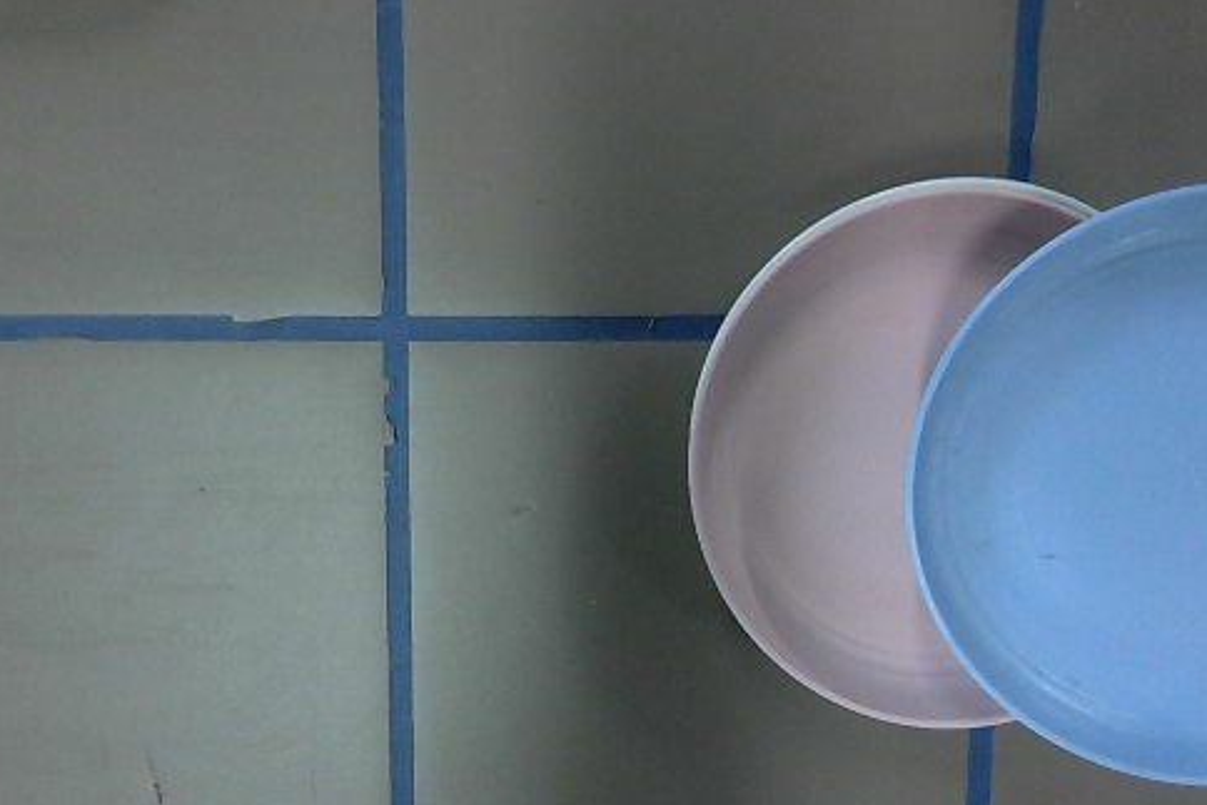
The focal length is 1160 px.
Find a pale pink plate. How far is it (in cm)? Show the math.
Pixel: (826, 350)
Endpoints: (827, 695), (915, 182)
Size in pixels = sqrt((915 - 827)^2 + (695 - 182)^2) = 520 px
True size: about 19.7 cm
Depth = focal length * true size / size in pixels = 1160 * 19.7 / 520 = 43.9 cm
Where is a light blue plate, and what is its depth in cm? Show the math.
Pixel: (1120, 479)
Endpoints: (1120, 208), (1120, 768)
Size in pixels = 768 - 208 = 560 px
True size: about 19.6 cm
Depth = focal length * true size / size in pixels = 1160 * 19.6 / 560 = 40.6 cm
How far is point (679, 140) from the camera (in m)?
0.447
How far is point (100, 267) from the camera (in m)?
0.453
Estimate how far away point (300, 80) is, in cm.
44.2
